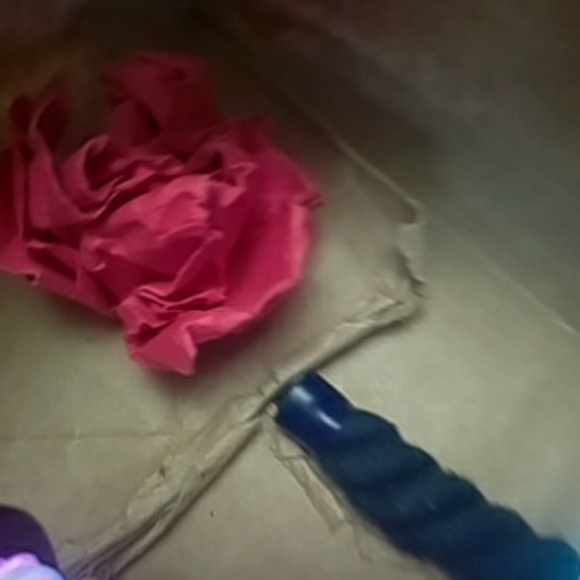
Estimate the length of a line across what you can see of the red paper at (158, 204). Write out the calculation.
Real span: about 6.0 cm
Edge pixels: (13, 107), (288, 290)
Span in pixels = sqrt((288 - 13)^2 + (290 - 107)^2) = 330 px
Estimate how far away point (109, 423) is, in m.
0.14
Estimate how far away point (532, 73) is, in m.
0.13
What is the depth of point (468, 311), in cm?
14.6
